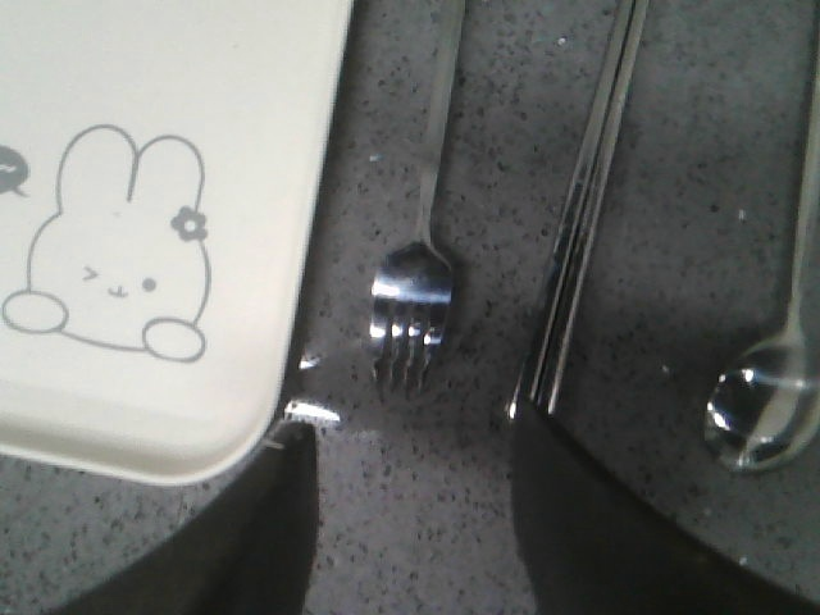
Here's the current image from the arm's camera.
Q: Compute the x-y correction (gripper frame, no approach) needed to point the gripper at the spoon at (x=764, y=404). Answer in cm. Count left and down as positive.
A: (-11.2, 3.5)
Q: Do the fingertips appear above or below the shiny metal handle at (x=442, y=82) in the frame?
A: below
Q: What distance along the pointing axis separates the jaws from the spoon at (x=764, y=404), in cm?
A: 8.4
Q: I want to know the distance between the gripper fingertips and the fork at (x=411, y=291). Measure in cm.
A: 9.3
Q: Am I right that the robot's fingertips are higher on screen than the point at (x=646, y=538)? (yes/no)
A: yes
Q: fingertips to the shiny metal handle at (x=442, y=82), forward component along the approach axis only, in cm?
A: 12.1
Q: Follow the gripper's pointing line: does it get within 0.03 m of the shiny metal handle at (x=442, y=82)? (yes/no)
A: no
